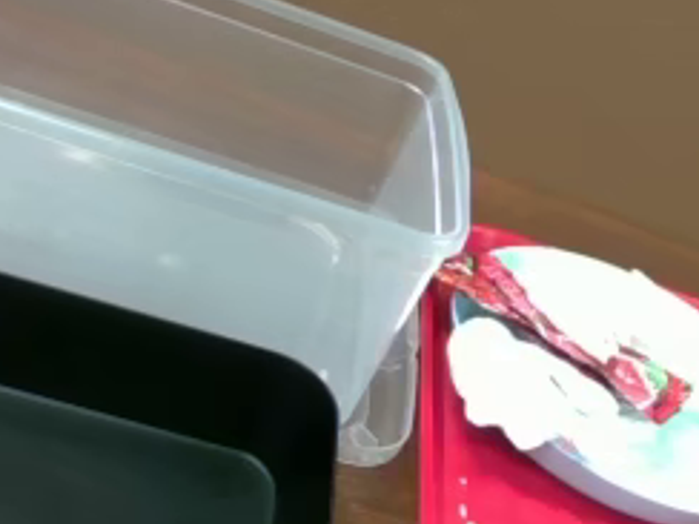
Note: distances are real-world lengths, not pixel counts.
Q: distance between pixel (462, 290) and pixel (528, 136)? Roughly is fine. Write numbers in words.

two hundred twenty millimetres

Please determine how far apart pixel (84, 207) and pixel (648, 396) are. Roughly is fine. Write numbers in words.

two hundred forty-eight millimetres

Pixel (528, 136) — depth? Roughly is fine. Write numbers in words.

six hundred fifteen millimetres

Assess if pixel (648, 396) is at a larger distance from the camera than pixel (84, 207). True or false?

true

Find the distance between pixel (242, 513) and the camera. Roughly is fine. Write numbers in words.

three hundred fifteen millimetres

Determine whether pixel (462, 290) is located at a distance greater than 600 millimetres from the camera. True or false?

false

